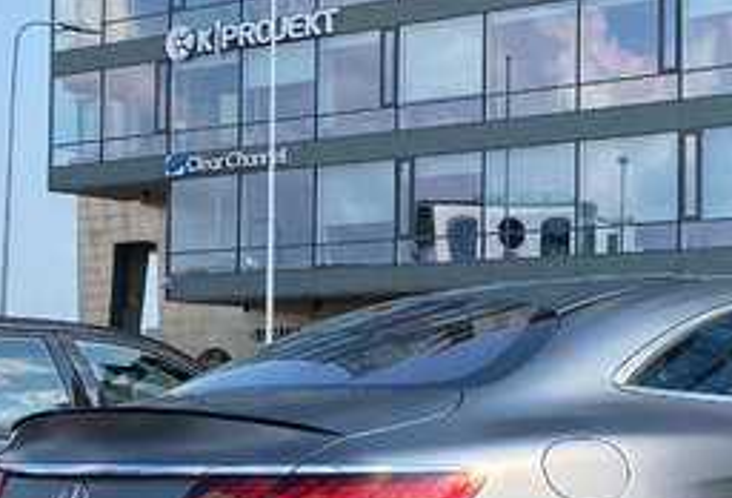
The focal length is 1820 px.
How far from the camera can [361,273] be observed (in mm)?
39769

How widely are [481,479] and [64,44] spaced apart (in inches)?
1698

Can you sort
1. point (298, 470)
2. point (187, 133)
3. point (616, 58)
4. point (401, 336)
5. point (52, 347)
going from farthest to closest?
point (187, 133) → point (616, 58) → point (52, 347) → point (401, 336) → point (298, 470)

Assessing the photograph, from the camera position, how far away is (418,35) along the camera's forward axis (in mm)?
39054

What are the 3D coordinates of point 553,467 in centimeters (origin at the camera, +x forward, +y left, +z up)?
(404, -42, -49)

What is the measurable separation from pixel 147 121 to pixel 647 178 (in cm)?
1466

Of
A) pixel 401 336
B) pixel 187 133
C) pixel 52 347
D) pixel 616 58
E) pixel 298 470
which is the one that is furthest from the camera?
pixel 187 133

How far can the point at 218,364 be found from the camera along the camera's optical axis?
5.82m

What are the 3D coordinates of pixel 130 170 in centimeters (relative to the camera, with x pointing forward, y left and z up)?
(4502, 571, 189)

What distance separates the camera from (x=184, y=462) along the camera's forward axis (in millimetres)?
4091

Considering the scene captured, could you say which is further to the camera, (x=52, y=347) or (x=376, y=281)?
(x=376, y=281)

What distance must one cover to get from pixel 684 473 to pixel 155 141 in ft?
134

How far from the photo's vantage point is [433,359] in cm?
456

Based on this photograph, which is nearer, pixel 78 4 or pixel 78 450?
pixel 78 450

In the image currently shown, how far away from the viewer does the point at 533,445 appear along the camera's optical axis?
4.05 metres

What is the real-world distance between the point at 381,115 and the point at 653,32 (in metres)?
7.14

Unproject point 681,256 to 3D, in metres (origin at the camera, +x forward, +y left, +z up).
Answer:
(33.96, -5.95, -0.13)

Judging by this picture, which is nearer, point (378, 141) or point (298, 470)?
point (298, 470)

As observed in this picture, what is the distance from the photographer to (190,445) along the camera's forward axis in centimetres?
415

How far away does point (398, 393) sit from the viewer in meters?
4.26

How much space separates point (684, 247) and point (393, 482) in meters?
30.7

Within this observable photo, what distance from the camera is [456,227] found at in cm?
3782

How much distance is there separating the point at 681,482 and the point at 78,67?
42.7 meters
